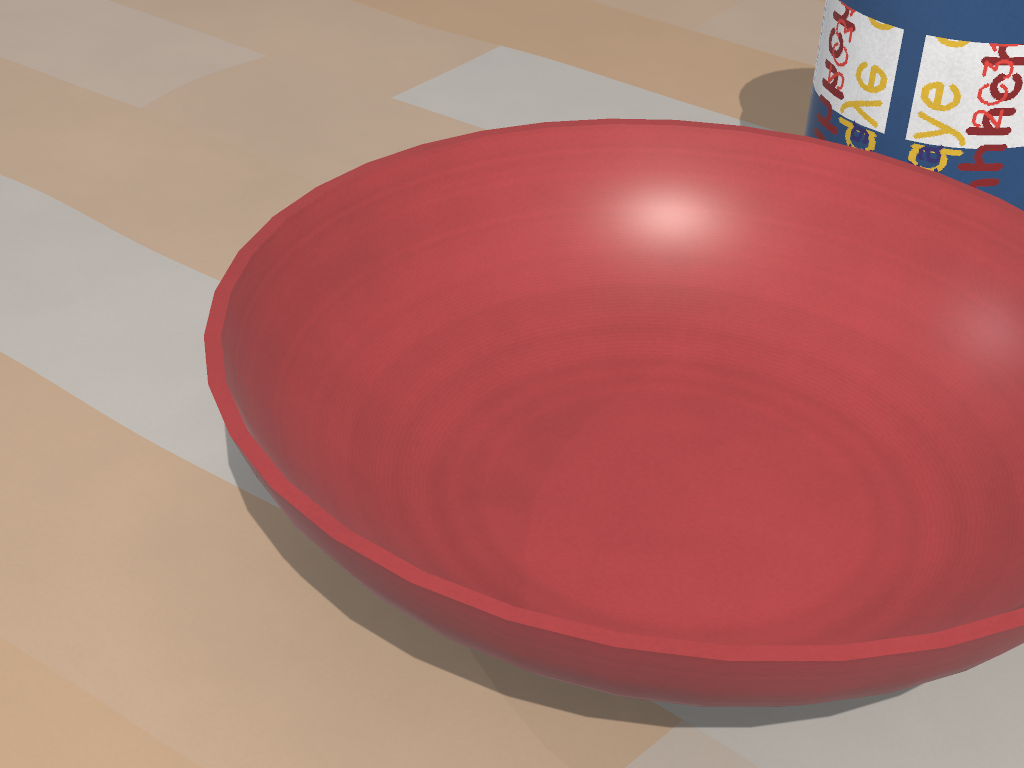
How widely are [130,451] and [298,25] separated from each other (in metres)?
0.243

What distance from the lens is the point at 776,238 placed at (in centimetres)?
34.7

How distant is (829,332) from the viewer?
337mm

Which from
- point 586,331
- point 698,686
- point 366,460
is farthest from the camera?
point 586,331

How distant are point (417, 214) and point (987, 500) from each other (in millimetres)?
133

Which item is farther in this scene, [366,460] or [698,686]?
[366,460]

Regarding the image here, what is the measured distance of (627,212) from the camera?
35.1cm

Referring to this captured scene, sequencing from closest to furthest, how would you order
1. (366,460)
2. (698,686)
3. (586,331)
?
1. (698,686)
2. (366,460)
3. (586,331)

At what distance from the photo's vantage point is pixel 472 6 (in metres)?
0.535

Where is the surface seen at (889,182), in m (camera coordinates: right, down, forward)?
(0.084, -0.045, 0.337)

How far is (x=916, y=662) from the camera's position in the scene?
0.694ft

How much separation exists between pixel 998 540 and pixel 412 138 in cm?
22.6

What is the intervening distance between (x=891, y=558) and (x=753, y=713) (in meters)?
0.047

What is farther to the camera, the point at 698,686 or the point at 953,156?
the point at 953,156

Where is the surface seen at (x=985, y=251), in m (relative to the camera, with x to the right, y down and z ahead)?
(0.101, -0.028, 0.323)

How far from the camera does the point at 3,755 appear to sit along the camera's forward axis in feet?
0.801

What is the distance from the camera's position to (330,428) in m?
0.292

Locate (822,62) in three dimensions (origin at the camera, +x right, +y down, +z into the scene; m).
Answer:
(0.074, -0.077, 0.363)

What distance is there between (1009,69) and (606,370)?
0.111 metres

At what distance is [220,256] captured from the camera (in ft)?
1.251

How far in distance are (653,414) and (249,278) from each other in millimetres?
91

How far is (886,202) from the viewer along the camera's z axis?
1.109 feet

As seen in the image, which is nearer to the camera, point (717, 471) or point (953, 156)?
point (717, 471)
